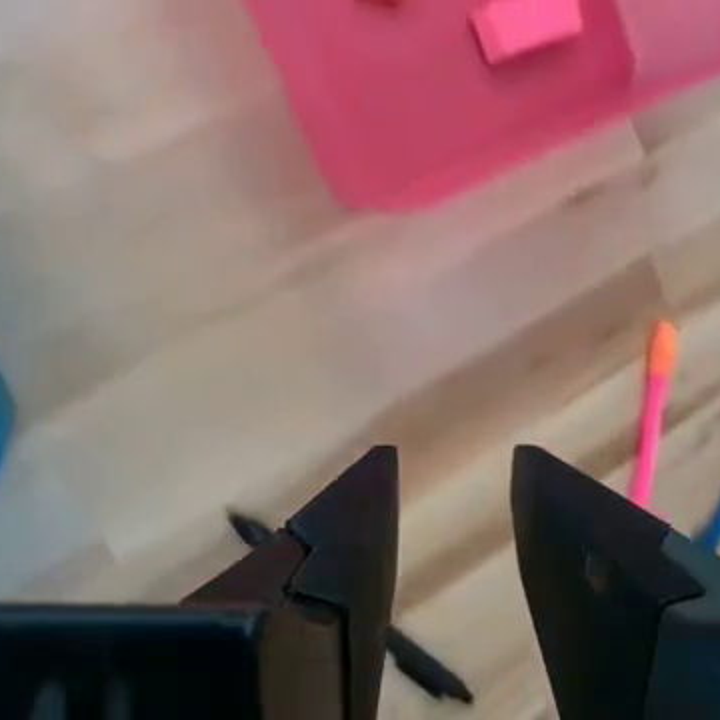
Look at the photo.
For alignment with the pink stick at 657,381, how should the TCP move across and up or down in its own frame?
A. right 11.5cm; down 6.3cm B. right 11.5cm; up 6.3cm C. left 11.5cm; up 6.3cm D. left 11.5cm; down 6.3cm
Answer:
A.
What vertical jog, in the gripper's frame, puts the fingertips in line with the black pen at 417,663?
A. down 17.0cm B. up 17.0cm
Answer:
A.
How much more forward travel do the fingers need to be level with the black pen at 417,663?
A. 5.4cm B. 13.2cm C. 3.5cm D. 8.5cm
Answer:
B.
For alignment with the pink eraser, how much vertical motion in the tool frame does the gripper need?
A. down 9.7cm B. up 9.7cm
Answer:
B.
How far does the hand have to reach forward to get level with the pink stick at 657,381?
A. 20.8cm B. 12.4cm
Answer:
A.
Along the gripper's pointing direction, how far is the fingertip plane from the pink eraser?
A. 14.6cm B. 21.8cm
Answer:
B.
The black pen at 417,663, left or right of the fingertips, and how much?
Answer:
Left 0.6cm
